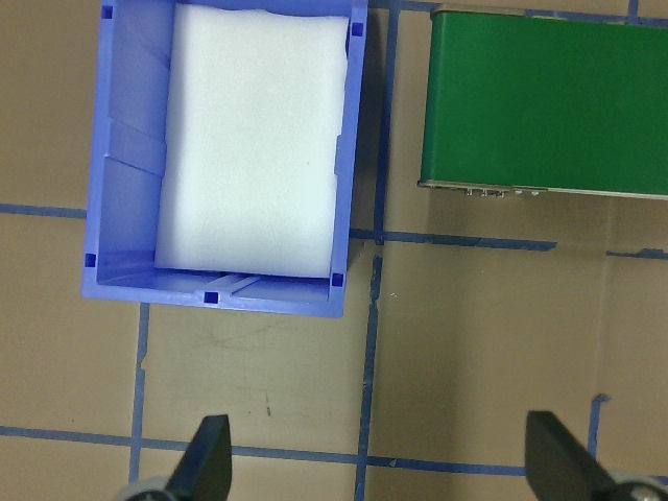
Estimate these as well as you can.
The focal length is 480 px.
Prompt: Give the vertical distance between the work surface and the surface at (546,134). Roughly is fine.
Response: Its height is 70 millimetres.

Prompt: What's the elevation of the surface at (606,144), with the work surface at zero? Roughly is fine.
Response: It's 70 millimetres up.

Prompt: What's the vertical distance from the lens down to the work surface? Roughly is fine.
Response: It's 506 millimetres up.

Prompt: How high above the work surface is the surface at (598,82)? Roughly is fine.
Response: It's 69 millimetres up.

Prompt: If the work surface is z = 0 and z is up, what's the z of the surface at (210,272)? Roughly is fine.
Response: It's 25 millimetres up.

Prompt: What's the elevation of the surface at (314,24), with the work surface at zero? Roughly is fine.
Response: It's 29 millimetres up.

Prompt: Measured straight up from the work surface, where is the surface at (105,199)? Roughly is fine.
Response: Its height is 132 millimetres.

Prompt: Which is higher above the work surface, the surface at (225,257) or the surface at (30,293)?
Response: It's the surface at (225,257).

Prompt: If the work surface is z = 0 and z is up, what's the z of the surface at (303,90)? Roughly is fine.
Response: Its height is 30 millimetres.

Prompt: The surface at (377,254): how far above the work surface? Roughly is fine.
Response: Its height is 0 millimetres.

